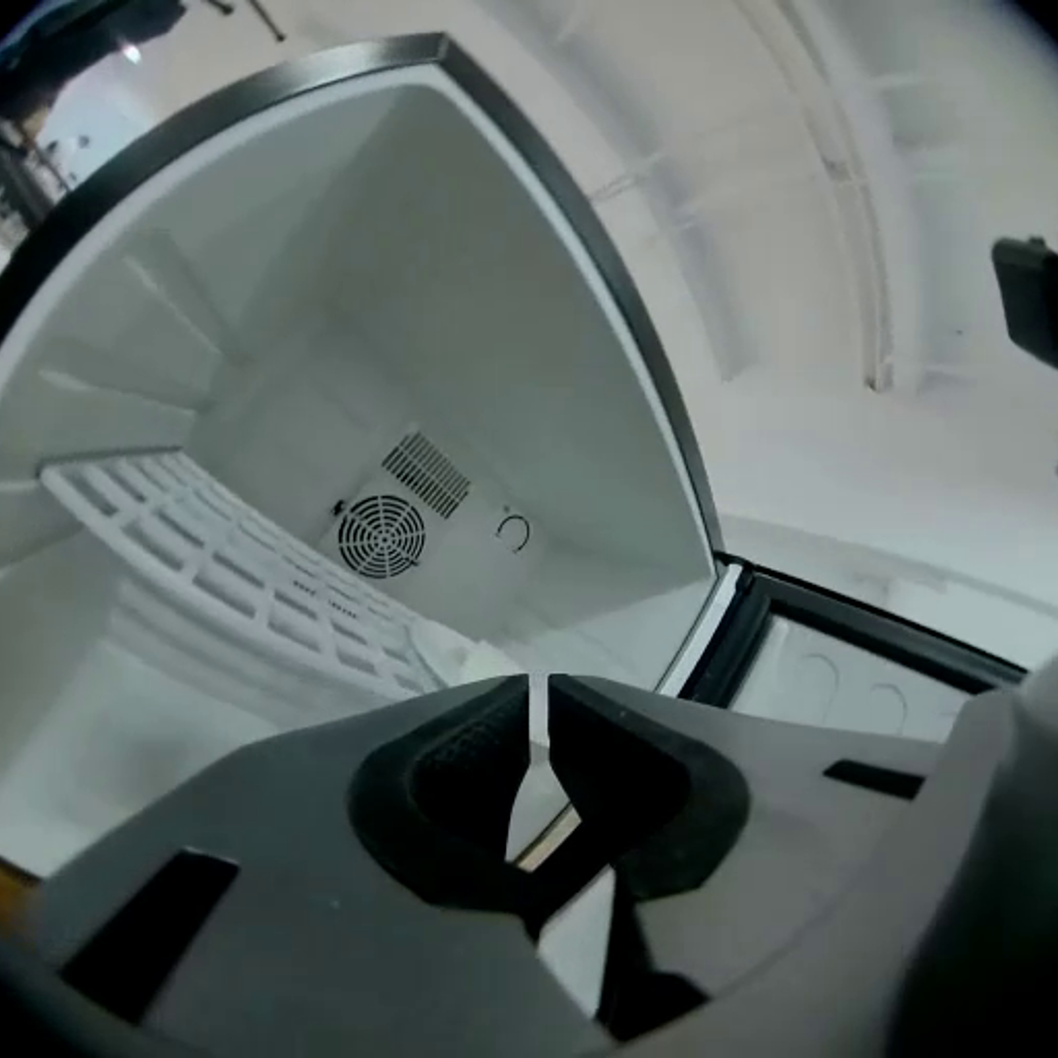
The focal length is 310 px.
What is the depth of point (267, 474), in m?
0.199
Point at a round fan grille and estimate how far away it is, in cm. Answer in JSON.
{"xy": [377, 540], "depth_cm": 26.6}
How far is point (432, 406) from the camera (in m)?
0.273
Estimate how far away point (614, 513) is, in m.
0.265
